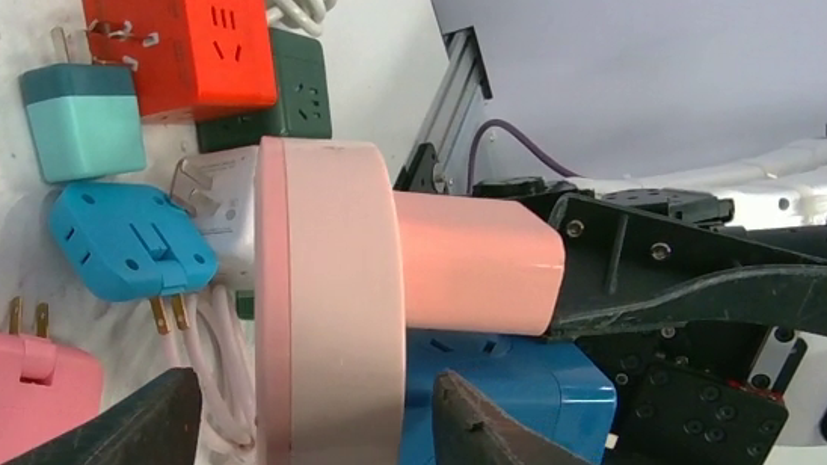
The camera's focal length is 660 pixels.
**Question:** Looking at a transparency of this image from the side where it reads correctly, is the red cube at (180, 36) to the right or left?
**Answer:** left

**Question:** After the pink round plug at (328, 335) and the red cube at (180, 36) trade places, the pink round plug at (328, 335) ends up on which side of where it started in the image, right or left?
**Answer:** left

**Question:** Sweeping your eyes across this photo in one direction, from which side, right or left, should you start so that the pink block at (471, 261) is seen before the flat blue plug at (130, 240)?
**Answer:** right

**Question:** To shove the flat blue plug at (130, 240) toward the middle of the image, which side of it do you press on, left or right?
**Answer:** left

**Question:** In this frame rotated by 180 degrees, is the pink block at (471, 261) to the right or left of the pink round plug at (328, 335)?
**Answer:** left

**Question:** If the teal cube at (85, 120) must leave the photo by the nearest side, which way does it travel, right or left?
**Answer:** left

